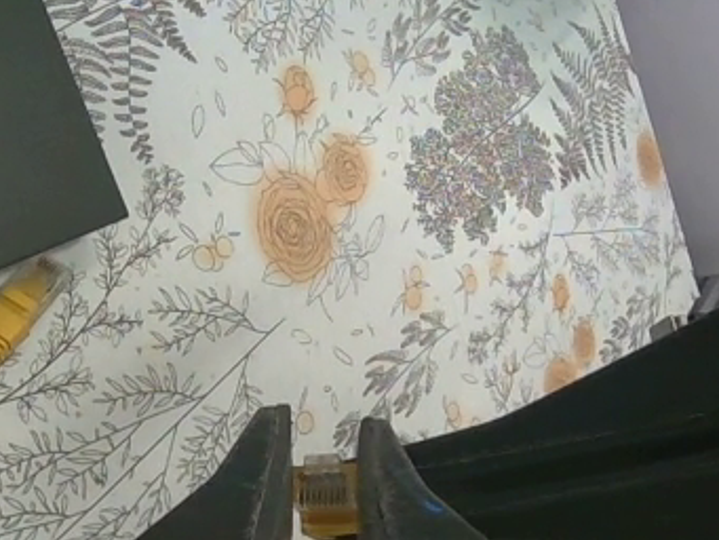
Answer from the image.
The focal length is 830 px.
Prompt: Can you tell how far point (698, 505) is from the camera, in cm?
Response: Point (698, 505) sits 13 cm from the camera.

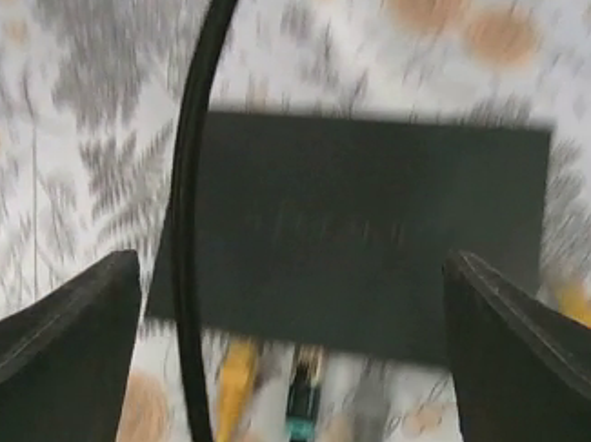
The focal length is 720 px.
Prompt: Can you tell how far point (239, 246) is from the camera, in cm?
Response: Point (239, 246) sits 30 cm from the camera.

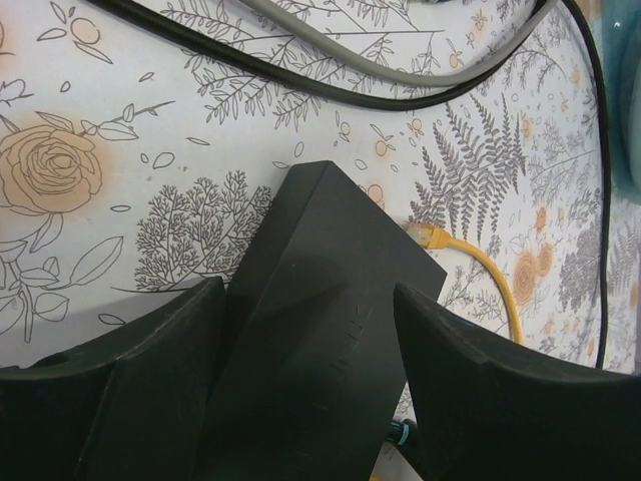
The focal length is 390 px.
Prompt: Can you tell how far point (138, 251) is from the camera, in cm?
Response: Point (138, 251) sits 13 cm from the camera.

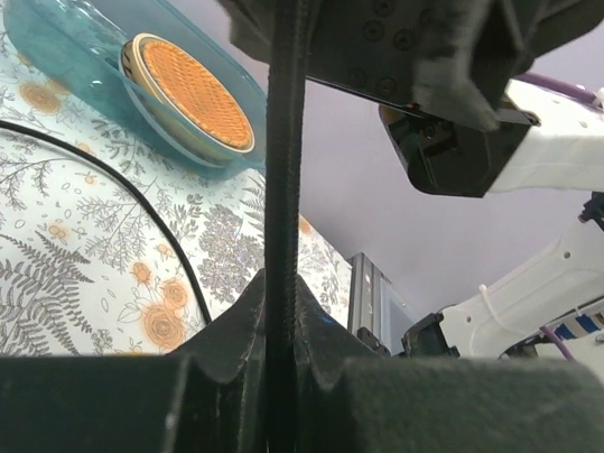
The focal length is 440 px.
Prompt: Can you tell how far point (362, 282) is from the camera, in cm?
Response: Point (362, 282) sits 77 cm from the camera.

